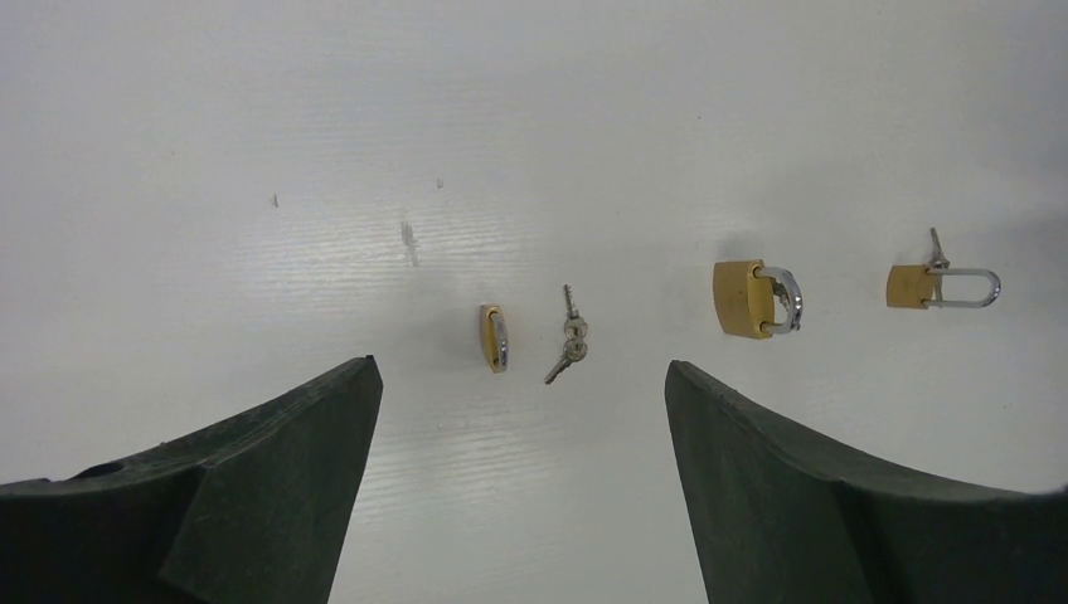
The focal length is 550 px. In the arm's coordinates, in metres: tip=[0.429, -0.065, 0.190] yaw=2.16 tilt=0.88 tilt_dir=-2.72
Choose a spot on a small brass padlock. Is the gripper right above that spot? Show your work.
Small brass padlock: at (495, 330)
Going straight down, the gripper lands at: (477, 329)
Gap right in the picture ≈ 0.009 m
Gap up in the picture ≈ 0.000 m
Picture right, in the arm's axes = (cos(yaw), sin(yaw)) = (cos(2.16), sin(2.16)) = (-0.556, 0.831)
Picture up, in the arm's axes = (-sin(yaw), cos(yaw)) = (-0.831, -0.556)
Move = gap right * picture right + gap up * picture up = 0.009 * (-0.556, 0.831) + 0.000 * (-0.831, -0.556) = (-0.005, 0.007) m
Goal = tip + move = (0.429, -0.065) + (-0.005, 0.007) = (0.424, -0.058) m
Distance to move = sqrt((-0.005)^2 + 0.007^2) = 0.009 m
Lined up (within 0.02 m)? 0.009 < 0.02, so yes
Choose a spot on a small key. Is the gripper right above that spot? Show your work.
Small key: at (576, 349)
Going straight down, the gripper lands at: (477, 329)
Gap right in the picture ≈ 0.062 m
Gap up in the picture ≈ -0.014 m
Picture right, in the arm's axes = (cos(yaw), sin(yaw)) = (cos(2.16), sin(2.16)) = (-0.556, 0.831)
Picture up, in the arm's axes = (-sin(yaw), cos(yaw)) = (-0.831, -0.556)
Move = gap right * picture right + gap up * picture up = 0.062 * (-0.556, 0.831) + (-0.014) * (-0.831, -0.556) = (-0.023, 0.059) m
Goal = tip + move = (0.429, -0.065) + (-0.023, 0.059) = (0.406, -0.006) m
Distance to move = sqrt((-0.023)^2 + 0.059^2) = 0.063 m
Lined up (within 0.02 m)? 0.063 >= 0.02, so no
